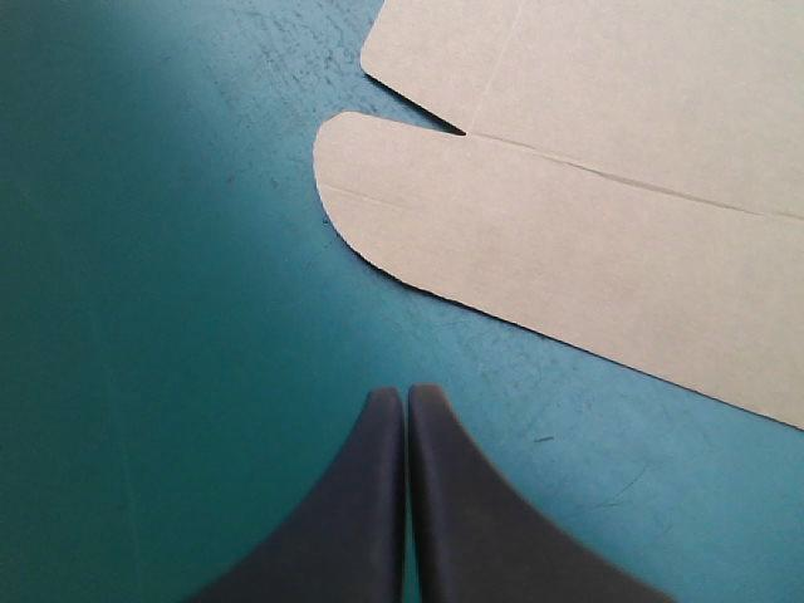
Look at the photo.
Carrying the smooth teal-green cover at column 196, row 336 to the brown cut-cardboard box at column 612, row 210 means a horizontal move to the right in the frame.
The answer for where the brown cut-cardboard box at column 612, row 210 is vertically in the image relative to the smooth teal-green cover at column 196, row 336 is up.
